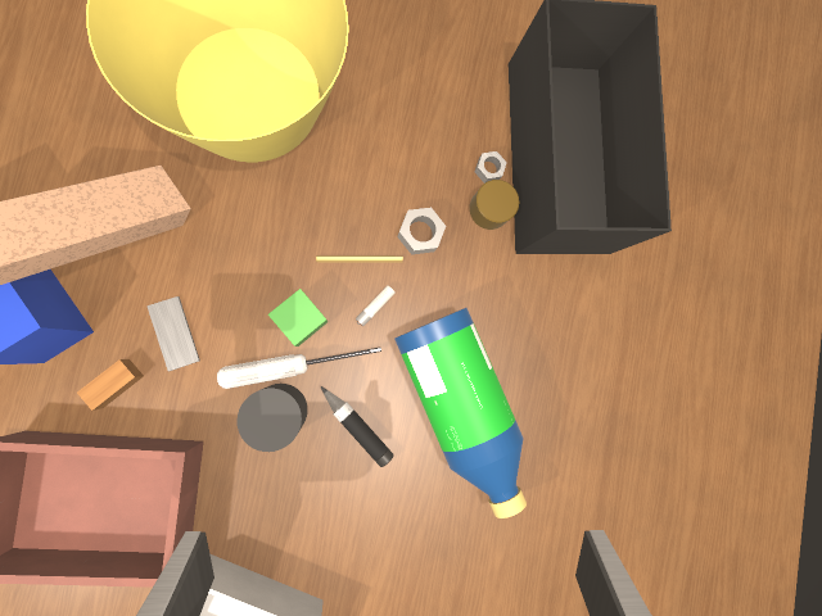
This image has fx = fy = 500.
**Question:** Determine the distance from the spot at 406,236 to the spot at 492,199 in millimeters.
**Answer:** 88

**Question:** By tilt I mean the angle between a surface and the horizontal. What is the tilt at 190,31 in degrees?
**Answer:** 75

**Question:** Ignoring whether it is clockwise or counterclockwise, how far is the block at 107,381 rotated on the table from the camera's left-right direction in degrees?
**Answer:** 40

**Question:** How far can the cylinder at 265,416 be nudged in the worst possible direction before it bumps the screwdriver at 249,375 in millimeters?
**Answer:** 4

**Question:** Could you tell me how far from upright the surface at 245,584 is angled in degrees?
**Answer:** 0

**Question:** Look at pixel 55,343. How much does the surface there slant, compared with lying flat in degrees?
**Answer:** 90

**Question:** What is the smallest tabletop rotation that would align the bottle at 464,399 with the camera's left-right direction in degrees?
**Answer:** 67

